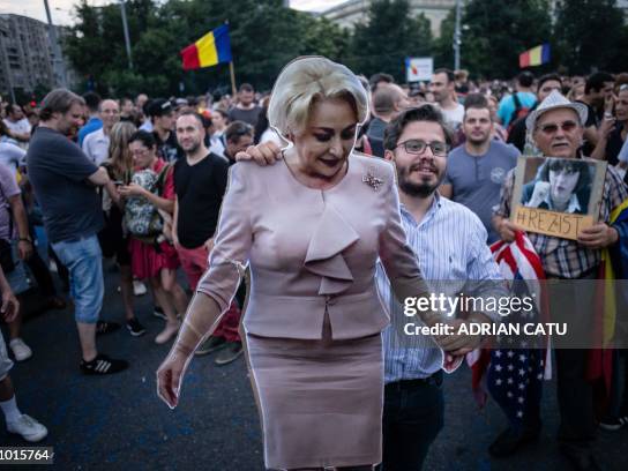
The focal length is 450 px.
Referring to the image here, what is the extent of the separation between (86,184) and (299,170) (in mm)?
3190

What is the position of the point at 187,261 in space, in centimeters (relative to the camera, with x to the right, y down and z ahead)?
(-118, 24, 425)

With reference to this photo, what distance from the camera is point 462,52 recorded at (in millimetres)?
40512

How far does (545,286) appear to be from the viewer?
2.48 meters

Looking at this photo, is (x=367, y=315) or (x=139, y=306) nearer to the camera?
(x=367, y=315)

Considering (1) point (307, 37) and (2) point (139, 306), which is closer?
(2) point (139, 306)

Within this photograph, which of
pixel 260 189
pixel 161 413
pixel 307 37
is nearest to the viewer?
pixel 260 189

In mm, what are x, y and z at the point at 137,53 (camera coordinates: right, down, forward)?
(-12827, -13262, 33410)

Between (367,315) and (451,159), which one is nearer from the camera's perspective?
(367,315)

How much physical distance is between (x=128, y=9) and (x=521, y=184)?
4145 cm

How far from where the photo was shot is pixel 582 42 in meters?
40.4

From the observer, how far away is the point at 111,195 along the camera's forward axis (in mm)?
4187

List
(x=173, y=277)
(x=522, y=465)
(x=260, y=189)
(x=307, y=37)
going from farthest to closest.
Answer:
(x=307, y=37)
(x=173, y=277)
(x=522, y=465)
(x=260, y=189)

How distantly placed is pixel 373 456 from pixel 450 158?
281cm

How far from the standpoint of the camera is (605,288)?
8.09ft

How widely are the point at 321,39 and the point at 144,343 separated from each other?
5319 cm

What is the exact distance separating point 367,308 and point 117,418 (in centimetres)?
280

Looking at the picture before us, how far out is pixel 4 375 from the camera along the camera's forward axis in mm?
3042

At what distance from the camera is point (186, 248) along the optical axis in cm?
420

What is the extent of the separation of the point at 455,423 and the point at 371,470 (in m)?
1.88

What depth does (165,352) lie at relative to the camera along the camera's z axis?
14.6 ft

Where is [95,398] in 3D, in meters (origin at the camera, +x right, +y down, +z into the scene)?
(-1.77, 1.32, 3.72)

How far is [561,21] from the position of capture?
41.6 meters
